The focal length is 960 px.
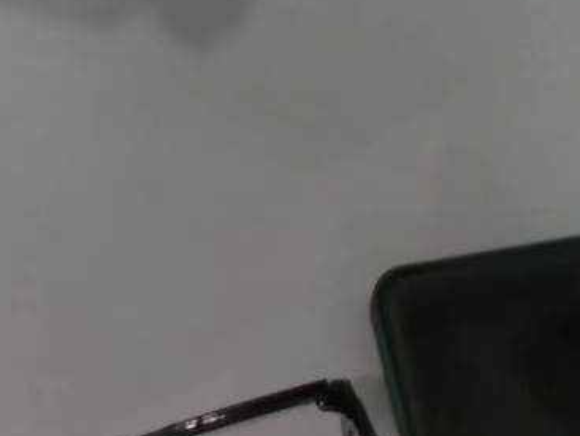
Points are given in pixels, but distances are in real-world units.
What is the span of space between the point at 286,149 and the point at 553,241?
0.242 ft

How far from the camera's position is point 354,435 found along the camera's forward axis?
0.242 m

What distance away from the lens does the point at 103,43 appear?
0.272 metres

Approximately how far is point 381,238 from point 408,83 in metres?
0.047

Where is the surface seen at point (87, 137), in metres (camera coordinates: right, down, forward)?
(-0.056, -0.022, 0.262)

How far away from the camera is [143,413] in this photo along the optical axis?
238mm

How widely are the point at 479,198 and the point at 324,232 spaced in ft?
0.141

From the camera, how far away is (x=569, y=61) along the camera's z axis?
0.911 ft

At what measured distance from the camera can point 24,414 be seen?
0.237 metres

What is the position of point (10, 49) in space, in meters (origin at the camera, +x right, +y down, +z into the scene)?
(-0.081, -0.048, 0.271)

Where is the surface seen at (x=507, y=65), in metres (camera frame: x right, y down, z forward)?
(0.061, -0.043, 0.276)

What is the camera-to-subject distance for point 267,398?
0.792 feet

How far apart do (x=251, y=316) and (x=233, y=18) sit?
0.291 ft

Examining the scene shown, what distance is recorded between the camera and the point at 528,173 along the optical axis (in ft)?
0.870

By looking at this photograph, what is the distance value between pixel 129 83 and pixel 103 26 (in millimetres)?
20

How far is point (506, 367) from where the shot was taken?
0.240 metres

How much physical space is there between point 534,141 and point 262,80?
77 millimetres

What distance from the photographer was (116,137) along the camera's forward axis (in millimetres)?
262
